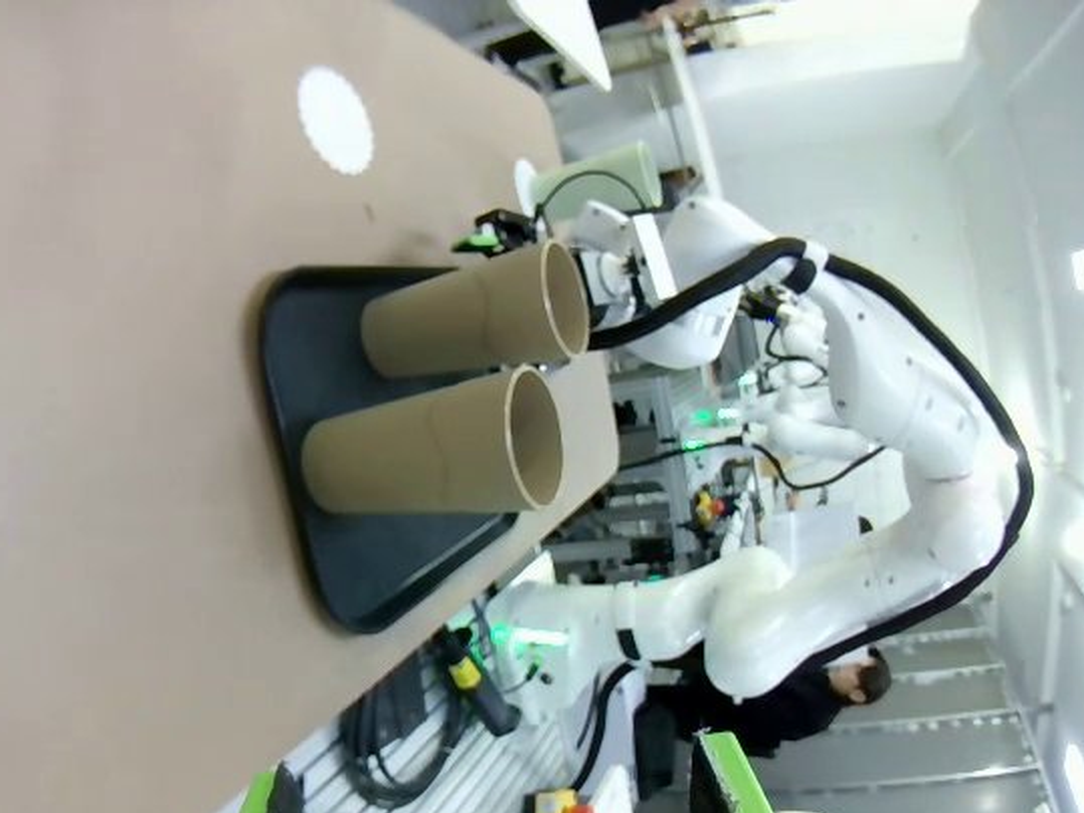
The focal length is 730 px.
Measure the width of the tan cup @ (469,447) from the image. Give it in millimetres.
For the tan cup @ (469,447), the width is 72 mm.
From the image, estimate how long the tan cup @ (469,447) really is. Give it in millimetres.
The longest side of the tan cup @ (469,447) is approximately 169 mm.
I want to know how far the black tray @ (371,564) is from the tan cup @ (469,447). Give it in millimetres.
The tan cup @ (469,447) lies at a distance from the black tray @ (371,564) of about 170 mm.
